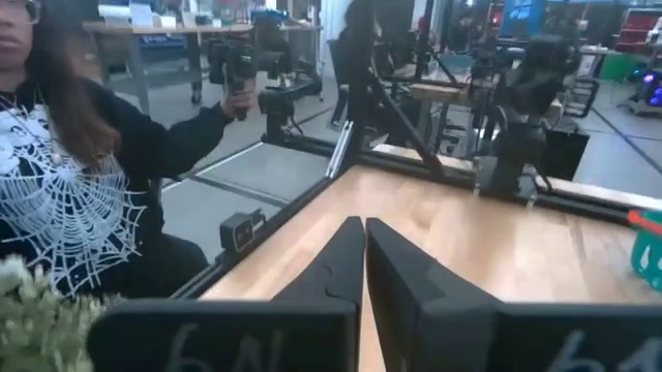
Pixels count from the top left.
Need depth of the surface at x=449, y=327 from the camera.
A) 1.1 cm B) 5.0 cm C) 2.4 cm D) 0.5 cm
Answer: B
Need depth of the surface at x=621, y=71 from the camera.
A) 128.1 cm B) 235.1 cm C) 431.5 cm
Answer: C
Need depth of the surface at x=243, y=245 from the camera.
A) 89.4 cm B) 51.0 cm C) 156.7 cm D) 274.6 cm
Answer: B
Need depth of the surface at x=141, y=318 from the camera.
A) 0.9 cm B) 7.2 cm C) 1.8 cm D) 3.6 cm
Answer: D
